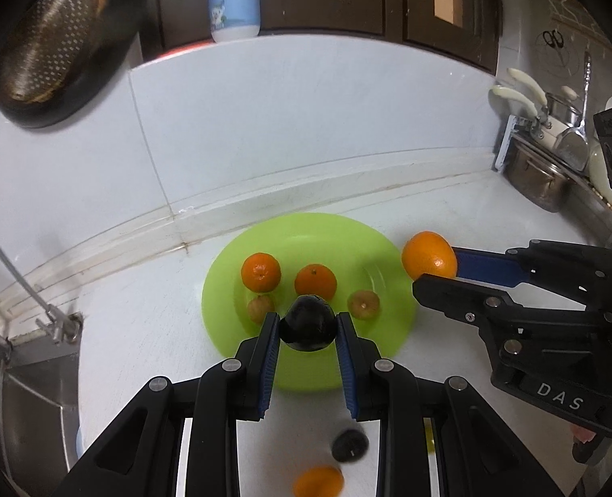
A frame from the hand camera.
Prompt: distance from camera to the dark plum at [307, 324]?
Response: Approximately 4.0 in.

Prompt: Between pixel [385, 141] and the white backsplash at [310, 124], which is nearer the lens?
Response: The white backsplash at [310, 124].

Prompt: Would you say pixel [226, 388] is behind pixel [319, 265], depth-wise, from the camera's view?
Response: Nope.

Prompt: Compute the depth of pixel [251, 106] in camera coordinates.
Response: Approximately 9.7 in.

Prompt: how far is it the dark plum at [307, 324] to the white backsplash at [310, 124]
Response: Approximately 10.6 in.

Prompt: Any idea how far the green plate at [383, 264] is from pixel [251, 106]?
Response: Approximately 9.2 in.

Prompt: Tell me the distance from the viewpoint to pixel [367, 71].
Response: Approximately 10.2 in.

